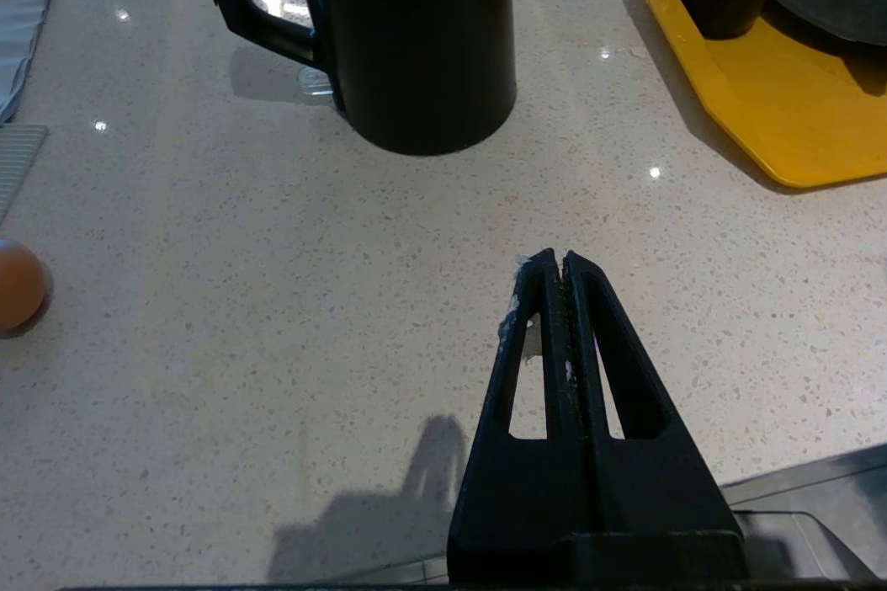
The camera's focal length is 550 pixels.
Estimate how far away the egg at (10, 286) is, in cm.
32.3
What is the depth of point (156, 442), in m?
0.295
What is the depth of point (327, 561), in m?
0.269
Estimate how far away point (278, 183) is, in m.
0.376
